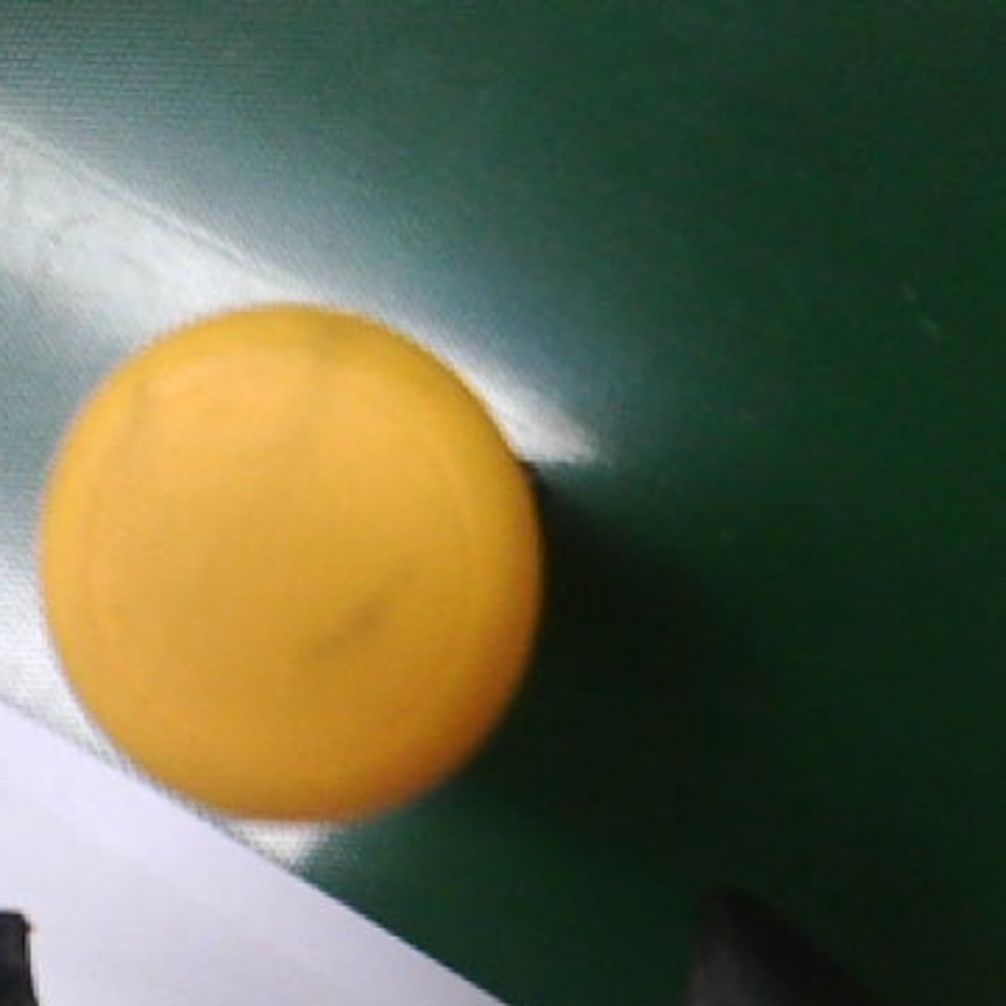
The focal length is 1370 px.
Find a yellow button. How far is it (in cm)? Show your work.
Position in the image: (293, 572)
Edge pixels: (289, 307), (289, 817)
Span in the image = 817 - 307 = 510 px
Real span ≈ 3.6 cm
Depth = focal length · real span / span in the image = 1370 · 3.6 / 510 = 9.7 cm
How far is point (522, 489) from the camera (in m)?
0.098
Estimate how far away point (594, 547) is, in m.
0.170
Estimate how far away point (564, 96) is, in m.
0.166
